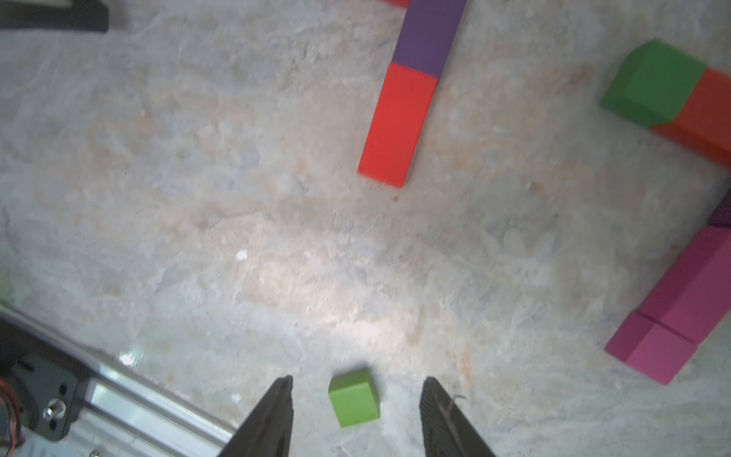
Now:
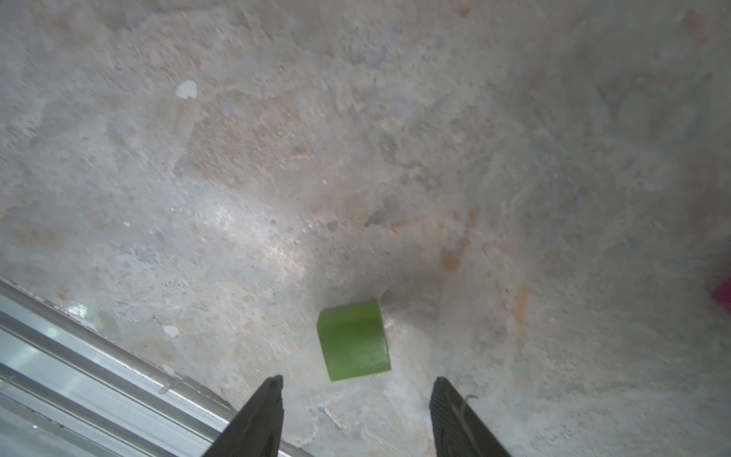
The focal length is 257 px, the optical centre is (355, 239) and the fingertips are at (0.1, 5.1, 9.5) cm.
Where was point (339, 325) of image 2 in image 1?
[344, 386]
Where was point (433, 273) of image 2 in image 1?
[402, 348]
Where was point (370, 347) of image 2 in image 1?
[366, 400]
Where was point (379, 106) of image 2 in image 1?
[353, 253]
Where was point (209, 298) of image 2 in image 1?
[259, 374]
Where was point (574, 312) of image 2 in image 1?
[505, 367]
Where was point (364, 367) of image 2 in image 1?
[364, 415]
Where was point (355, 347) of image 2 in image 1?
[356, 401]
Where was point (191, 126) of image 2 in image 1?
[245, 274]
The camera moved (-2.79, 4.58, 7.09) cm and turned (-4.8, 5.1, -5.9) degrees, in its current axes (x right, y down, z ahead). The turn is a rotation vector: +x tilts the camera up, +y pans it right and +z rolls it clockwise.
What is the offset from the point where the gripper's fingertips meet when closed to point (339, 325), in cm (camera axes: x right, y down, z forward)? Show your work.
Same point in image 1: (344, 386)
Lens distortion: small, but non-square pixels can throw off triangulation
Depth ≈ 11.6 cm
Right of the camera ≈ -0.7 cm
Down from the camera ≈ 3.6 cm
From the fingertips = (right, down, depth) - fingertips = (-0.7, 3.6, 11.6) - (0.1, 5.1, 9.5) = (-0.8, -1.5, 2.1) cm
Between the fingers? no
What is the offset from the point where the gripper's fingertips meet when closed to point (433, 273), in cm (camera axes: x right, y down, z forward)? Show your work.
Same point in image 1: (402, 348)
Lens distortion: small
With the camera's turn undone = (402, 348) rotated by (4.8, -5.1, 5.9) degrees = (368, 325)
Disparity in x = 368 - 433 = -65 px
Pixels from centre = 368 - 355 = 13 px
Depth = (focal length · move right - pixels from centre · move ahead) / disparity = (257 · (-2.79) - 13 · 7.09) / (-65) = (-717.03 - 92.17) / (-65) = -809.2 / (-65) = 12.4 cm
Right of the camera = (x - centre x) · depth / focal length = (433 - 355) · 12.4 / 257 = 3.8 cm
Down from the camera = (y - centre y) · depth / focal length = (273 - 239) · 12.4 / 257 = 1.6 cm
From the fingertips = (right, down, depth) - fingertips = (3.8, 1.6, 12.4) - (0.1, 5.1, 9.5) = (3.7, -3.5, 2.9) cm
Between the fingers? no
